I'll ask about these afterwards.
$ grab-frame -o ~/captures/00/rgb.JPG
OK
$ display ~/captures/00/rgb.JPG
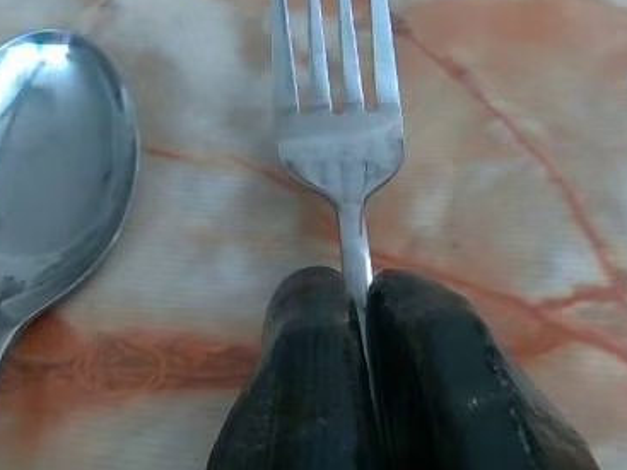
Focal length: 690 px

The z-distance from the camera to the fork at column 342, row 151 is 13.5 cm.
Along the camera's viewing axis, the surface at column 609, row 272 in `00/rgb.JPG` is 12.2 cm out.
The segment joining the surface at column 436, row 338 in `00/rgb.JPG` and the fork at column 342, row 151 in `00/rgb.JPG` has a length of 6.6 cm.
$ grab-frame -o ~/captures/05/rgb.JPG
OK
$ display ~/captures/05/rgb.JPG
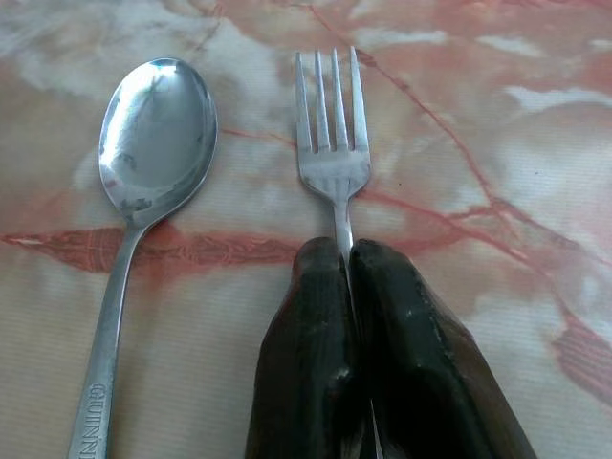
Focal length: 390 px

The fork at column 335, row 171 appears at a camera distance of 12.6 cm.
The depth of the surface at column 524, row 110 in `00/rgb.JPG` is 14.4 cm.
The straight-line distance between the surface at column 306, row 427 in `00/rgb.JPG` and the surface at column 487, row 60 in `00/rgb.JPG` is 11.2 cm.
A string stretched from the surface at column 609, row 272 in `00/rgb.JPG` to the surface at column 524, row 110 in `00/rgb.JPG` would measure 4.0 cm.
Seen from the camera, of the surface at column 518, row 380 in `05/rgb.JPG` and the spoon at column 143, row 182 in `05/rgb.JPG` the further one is the spoon at column 143, row 182 in `05/rgb.JPG`.
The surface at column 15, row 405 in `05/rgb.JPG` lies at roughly 10.1 cm from the camera.
